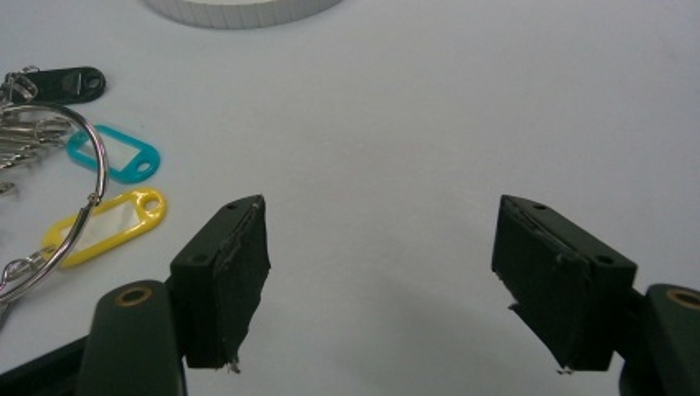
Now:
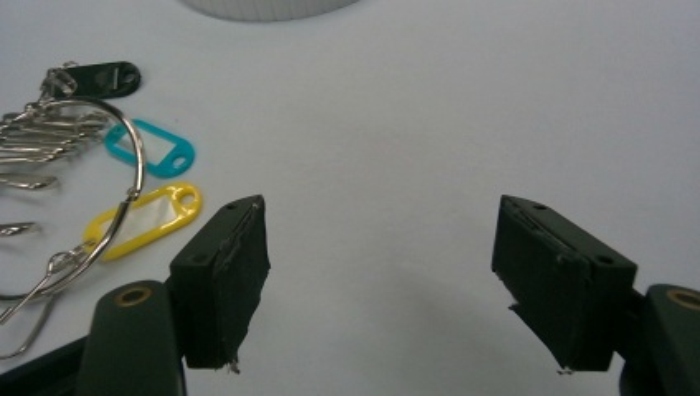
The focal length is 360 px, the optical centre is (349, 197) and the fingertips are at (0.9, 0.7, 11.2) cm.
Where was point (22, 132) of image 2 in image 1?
out of view
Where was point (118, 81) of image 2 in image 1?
[81, 86]
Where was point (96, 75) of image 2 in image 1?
[59, 80]
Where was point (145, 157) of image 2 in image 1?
[108, 162]
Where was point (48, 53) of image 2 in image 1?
[7, 57]
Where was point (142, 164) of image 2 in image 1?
[105, 169]
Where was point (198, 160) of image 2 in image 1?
[164, 166]
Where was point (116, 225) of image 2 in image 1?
[76, 231]
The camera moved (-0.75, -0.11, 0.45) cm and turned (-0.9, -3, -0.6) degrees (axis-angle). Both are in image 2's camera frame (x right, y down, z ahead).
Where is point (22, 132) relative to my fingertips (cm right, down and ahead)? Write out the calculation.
In image 1: out of view, so can't triangulate
Depth ≈ 16.2 cm
Right of the camera ≈ -14.9 cm
Down from the camera ≈ -2.9 cm
From the fingertips = (right, down, depth) − fingertips = (-14.9, -2.9, 16.2) − (0.9, 0.7, 11.2) = (-15.8, -3.6, 5.0) cm
Between the fingers? no
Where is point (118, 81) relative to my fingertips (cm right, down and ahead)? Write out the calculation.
In image 1: (81, 86)
Lens distortion: small
Corrected for the turn = (81, 86) rotated by (0.9, 3, 0.6) degrees = (109, 81)
Disparity in x = 109 − 118 = -9 px, too small to triangulate
Depth ≈ 19.2 cm
Right of the camera ≈ -12.5 cm
Down from the camera ≈ -6.3 cm
From the fingertips = (right, down, depth) − fingertips = (-12.5, -6.3, 19.2) − (0.9, 0.7, 11.2) = (-13.4, -7.0, 8.0) cm
Between the fingers? no
